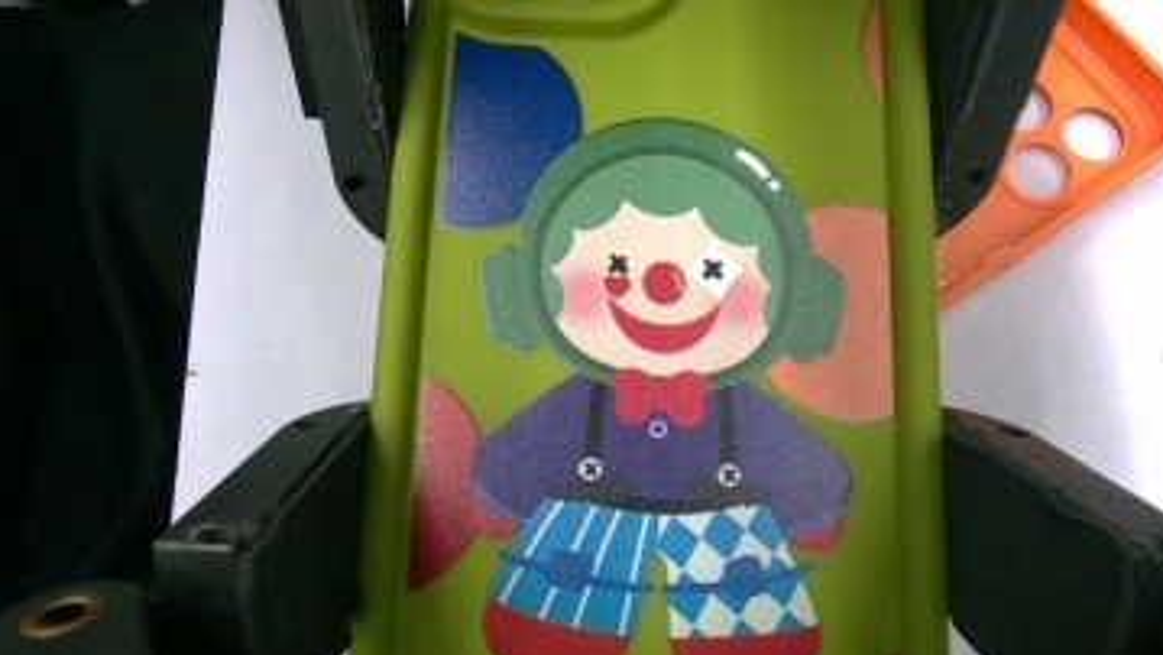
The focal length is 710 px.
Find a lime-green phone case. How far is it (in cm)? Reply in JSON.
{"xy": [656, 526], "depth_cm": 7.8}
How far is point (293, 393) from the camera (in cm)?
18.4
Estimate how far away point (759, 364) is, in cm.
8.1
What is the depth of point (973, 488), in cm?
7.4
